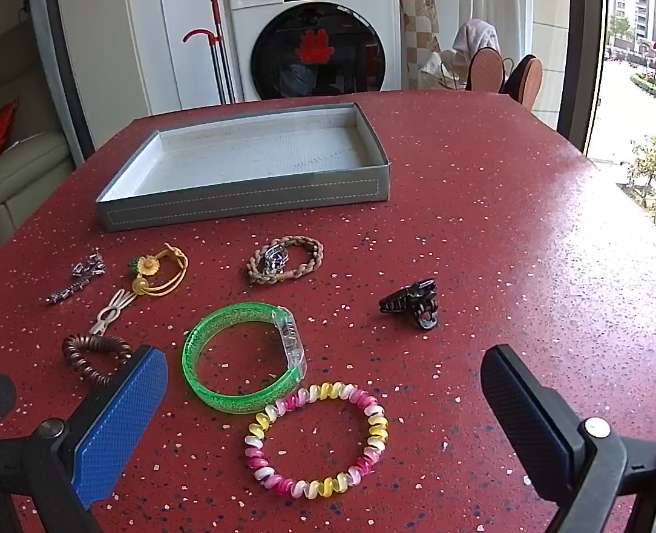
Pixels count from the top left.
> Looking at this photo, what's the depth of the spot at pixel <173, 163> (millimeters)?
Around 451 mm
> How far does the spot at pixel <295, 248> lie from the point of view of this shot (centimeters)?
Around 29.8 cm
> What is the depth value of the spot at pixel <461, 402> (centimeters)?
Around 18.5 cm
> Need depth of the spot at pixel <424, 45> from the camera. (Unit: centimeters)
Around 123.0 cm
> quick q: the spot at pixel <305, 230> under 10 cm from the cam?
No
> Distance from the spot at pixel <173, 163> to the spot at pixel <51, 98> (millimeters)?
Around 1146 mm
